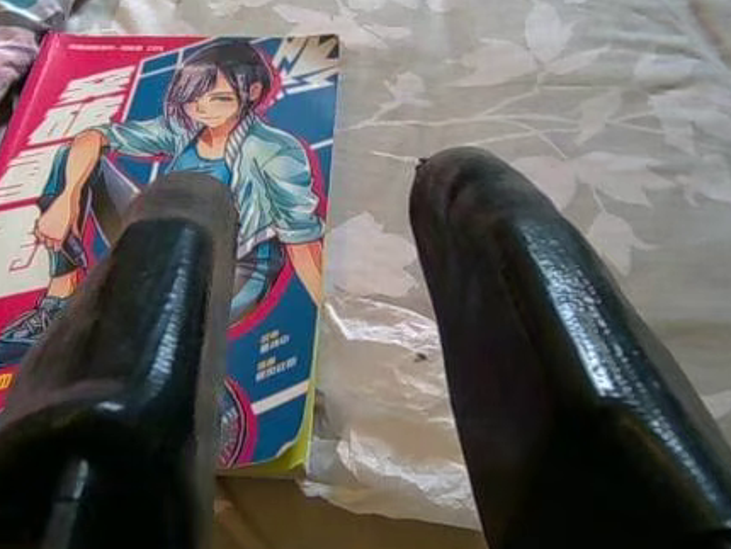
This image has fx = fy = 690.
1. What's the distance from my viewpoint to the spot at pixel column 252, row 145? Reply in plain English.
Approximately 28.2cm.
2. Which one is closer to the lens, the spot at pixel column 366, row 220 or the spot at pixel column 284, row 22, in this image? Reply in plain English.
The spot at pixel column 366, row 220, by the look of it.
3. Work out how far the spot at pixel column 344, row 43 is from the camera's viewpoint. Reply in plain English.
33.7cm, roughly.
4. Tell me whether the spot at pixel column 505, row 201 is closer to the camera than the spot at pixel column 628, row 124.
yes
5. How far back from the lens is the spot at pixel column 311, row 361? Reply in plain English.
Approximately 22.8cm.
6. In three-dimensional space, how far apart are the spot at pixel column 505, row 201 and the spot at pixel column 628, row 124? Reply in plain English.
approx 27.5cm
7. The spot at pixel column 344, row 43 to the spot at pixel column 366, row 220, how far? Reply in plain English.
About 10.9cm.
